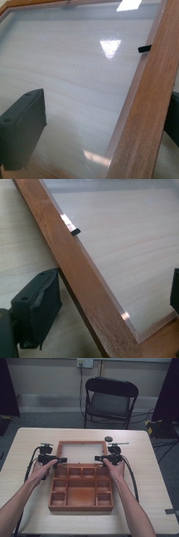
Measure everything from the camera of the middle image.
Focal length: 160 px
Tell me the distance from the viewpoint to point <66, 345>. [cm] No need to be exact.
~11 centimeters
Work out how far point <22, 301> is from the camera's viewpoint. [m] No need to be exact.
~0.06 meters
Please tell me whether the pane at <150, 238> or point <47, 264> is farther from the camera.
the pane at <150, 238>
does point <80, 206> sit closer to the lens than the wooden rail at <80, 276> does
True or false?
false
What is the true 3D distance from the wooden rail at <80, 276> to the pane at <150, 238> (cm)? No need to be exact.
~13 centimeters
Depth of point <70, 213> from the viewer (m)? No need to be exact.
~0.16 meters
